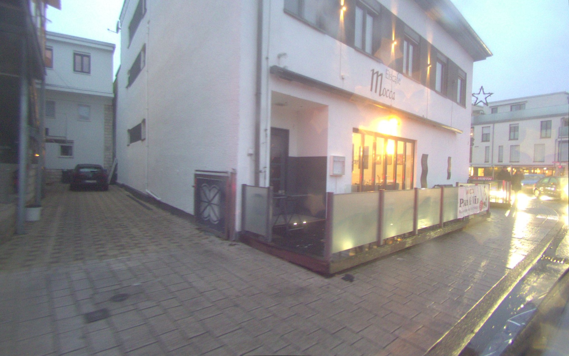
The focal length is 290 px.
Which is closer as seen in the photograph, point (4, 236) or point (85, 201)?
point (4, 236)

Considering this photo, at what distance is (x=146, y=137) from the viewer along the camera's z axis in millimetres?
12306

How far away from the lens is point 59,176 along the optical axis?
67.4 feet

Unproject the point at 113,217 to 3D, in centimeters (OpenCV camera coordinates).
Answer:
(-453, 113, 797)

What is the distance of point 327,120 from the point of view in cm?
742

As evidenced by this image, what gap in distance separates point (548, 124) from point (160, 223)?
57.2 metres

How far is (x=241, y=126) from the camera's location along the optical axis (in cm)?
560

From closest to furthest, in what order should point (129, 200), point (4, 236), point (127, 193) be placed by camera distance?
1. point (4, 236)
2. point (129, 200)
3. point (127, 193)

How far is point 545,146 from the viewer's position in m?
40.7

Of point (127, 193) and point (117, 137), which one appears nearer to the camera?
point (127, 193)

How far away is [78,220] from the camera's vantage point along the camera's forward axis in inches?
293

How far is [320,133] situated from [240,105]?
2717mm

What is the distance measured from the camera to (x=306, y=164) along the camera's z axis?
25.9 ft

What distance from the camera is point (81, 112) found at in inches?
843

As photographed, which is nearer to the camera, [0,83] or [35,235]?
[35,235]

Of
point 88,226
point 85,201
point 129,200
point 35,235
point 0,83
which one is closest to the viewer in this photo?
point 35,235

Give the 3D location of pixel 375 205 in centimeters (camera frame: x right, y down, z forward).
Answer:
(153, 49, 477)

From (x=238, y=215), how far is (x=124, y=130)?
51.2ft

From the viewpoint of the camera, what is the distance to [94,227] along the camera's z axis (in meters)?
6.68

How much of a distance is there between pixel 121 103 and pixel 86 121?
4275 millimetres

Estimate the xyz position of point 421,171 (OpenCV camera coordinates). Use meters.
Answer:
(5.42, -0.12, 11.29)

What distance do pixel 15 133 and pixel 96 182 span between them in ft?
20.2

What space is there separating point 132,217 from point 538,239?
1027cm
